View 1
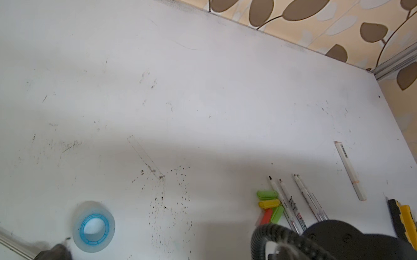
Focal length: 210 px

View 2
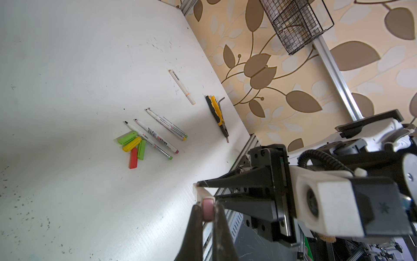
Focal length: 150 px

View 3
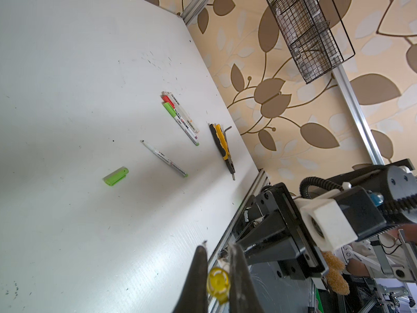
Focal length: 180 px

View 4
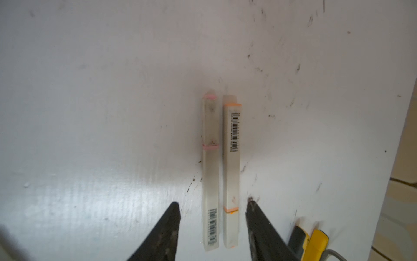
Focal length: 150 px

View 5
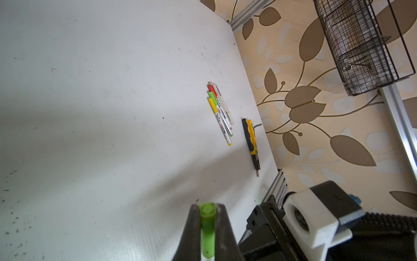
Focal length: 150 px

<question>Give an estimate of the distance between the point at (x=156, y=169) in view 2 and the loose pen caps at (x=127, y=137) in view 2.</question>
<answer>about 92 mm</answer>
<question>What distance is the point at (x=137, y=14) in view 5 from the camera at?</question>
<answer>about 305 mm</answer>
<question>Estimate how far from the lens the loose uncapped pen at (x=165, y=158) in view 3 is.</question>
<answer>about 412 mm</answer>
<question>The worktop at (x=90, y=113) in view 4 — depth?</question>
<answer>about 99 mm</answer>
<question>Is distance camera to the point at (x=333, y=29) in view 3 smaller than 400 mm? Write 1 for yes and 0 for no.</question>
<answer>0</answer>
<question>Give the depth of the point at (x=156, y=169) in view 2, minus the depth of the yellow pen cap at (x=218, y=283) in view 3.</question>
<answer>250 mm</answer>
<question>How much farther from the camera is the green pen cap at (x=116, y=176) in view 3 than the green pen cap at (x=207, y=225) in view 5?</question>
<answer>225 mm</answer>
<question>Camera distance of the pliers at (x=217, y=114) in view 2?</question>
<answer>about 591 mm</answer>
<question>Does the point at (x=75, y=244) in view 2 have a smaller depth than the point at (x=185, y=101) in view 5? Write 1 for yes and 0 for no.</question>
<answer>1</answer>
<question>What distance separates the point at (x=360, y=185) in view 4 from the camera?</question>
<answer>about 221 mm</answer>
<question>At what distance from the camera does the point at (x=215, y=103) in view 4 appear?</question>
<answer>about 120 mm</answer>
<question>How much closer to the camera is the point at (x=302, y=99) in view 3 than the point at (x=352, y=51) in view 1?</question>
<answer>141 mm</answer>
